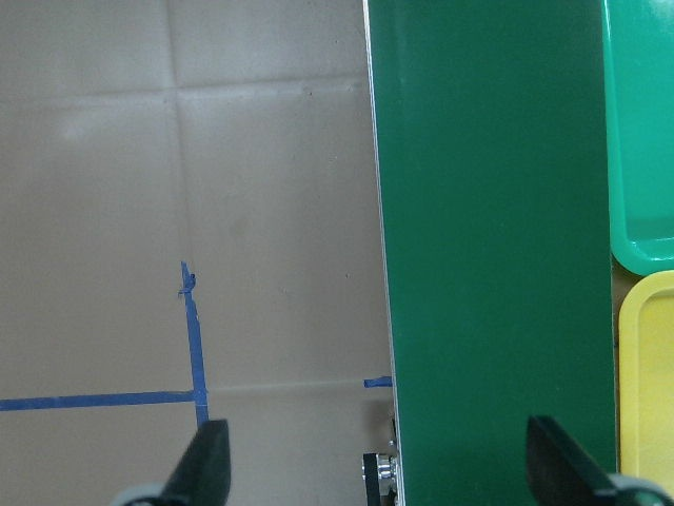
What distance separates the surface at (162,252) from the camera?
15.6in

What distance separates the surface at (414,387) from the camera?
13.0in

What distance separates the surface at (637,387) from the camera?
14.7in

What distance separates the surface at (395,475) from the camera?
13.7in

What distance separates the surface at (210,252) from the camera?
15.6in

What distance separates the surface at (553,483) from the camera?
5.0in

